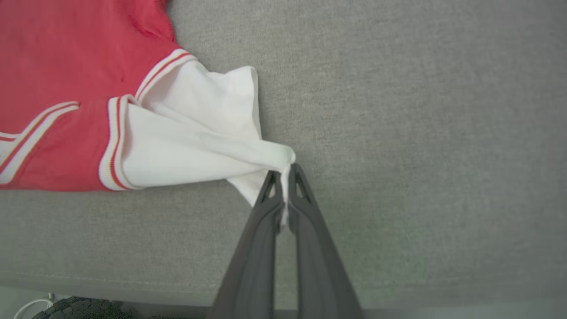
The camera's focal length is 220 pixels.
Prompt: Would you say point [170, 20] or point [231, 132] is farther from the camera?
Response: point [170, 20]

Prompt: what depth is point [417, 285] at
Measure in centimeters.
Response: It's 12.5 centimetres away.

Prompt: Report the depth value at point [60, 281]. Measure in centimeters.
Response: Looks like 16.8 centimetres.

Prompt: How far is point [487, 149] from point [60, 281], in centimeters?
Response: I'd say 32.5 centimetres.

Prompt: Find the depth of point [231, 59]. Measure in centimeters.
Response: 15.9 centimetres.

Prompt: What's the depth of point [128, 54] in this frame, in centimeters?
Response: Looks like 16.5 centimetres.

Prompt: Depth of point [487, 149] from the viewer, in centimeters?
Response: The camera is 12.3 centimetres from point [487, 149].

